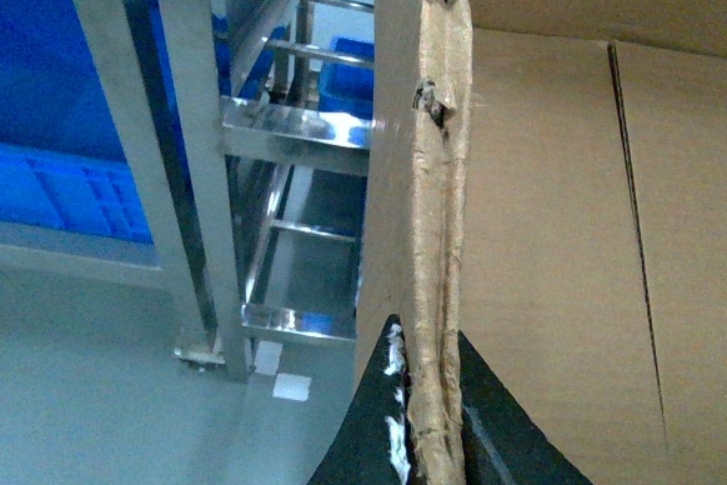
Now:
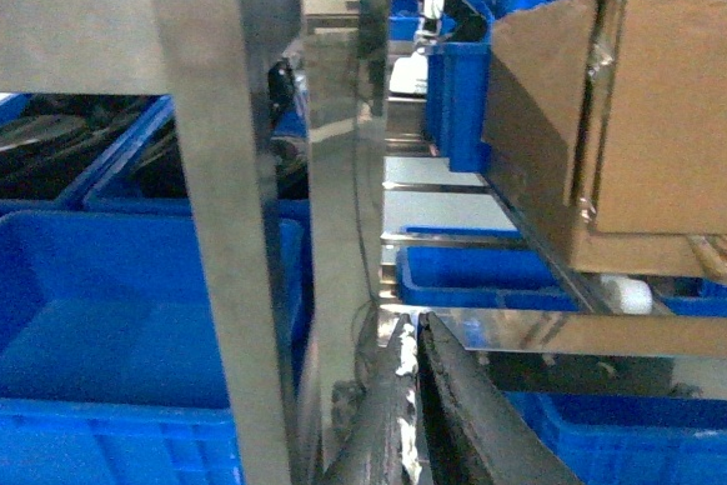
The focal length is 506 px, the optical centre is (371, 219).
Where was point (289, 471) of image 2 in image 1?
[174, 208]
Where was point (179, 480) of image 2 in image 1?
[103, 212]
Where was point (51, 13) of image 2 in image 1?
out of view
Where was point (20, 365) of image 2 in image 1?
out of view
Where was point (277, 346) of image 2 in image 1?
[153, 116]
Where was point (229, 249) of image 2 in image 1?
[107, 40]
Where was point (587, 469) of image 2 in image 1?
hidden
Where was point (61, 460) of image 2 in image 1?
[10, 188]
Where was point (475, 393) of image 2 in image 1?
on the gripper
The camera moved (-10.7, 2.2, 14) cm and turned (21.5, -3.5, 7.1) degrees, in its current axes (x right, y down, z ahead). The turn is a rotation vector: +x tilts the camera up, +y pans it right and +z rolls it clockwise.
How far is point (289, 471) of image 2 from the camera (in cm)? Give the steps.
In image 1: (174, 208)
Lens distortion: small
With the camera's turn undone = (174, 208) rotated by (-21.5, 3.5, -7.1) degrees = (208, 428)
Disparity in x = 208 - 289 = -81 px
Pixels from centre = 208 - 371 = -163 px
Depth = (focal length * move right - pixels from centre * move ahead) / disparity = (506 * (-10.7) - (-163) * 14) / (-81) = (-5414.2 - (-2282)) / (-81) = -3132.2 / (-81) = 38.7 cm
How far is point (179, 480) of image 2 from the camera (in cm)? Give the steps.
In image 1: (103, 212)
Lens distortion: small
With the camera's turn undone = (103, 212) rotated by (-21.5, 3.5, -7.1) degrees = (135, 441)
Disparity in x = 135 - 179 = -44 px
Pixels from centre = 135 - 371 = -236 px
Depth = (focal length * move right - pixels from centre * move ahead) / disparity = (506 * (-10.7) - (-236) * 14) / (-44) = (-5414.2 - (-3304)) / (-44) = -2110.2 / (-44) = 48.0 cm
